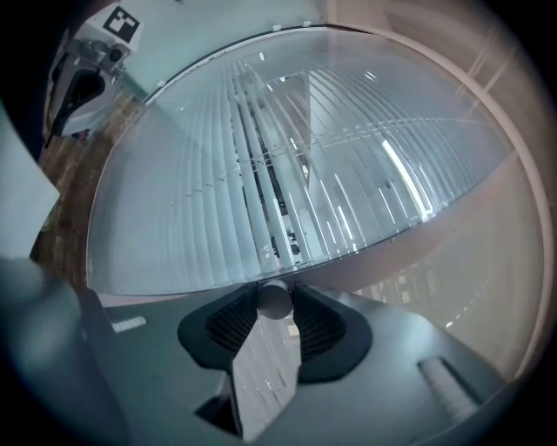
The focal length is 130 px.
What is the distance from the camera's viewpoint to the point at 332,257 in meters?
0.109

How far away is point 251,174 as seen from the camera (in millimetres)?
154

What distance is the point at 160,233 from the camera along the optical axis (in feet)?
0.552

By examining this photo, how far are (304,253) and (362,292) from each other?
0.204 feet

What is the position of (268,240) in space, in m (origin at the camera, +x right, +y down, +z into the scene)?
(-0.007, 0.022, 0.127)

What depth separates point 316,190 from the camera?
13.1 centimetres

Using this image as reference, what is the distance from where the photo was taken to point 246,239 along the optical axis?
13.4 centimetres

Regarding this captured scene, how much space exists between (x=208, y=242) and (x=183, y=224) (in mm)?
55

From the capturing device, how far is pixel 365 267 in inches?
3.81

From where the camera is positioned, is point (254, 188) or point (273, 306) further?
point (254, 188)

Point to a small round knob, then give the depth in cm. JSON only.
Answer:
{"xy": [273, 300], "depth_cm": 10.6}

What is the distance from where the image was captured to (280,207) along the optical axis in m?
0.133

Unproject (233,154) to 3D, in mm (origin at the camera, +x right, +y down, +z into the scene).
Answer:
(-59, -90, 170)

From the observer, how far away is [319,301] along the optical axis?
70mm

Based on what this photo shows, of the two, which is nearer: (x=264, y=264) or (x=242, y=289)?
(x=242, y=289)

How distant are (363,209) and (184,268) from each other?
0.218m

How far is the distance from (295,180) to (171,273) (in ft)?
0.667
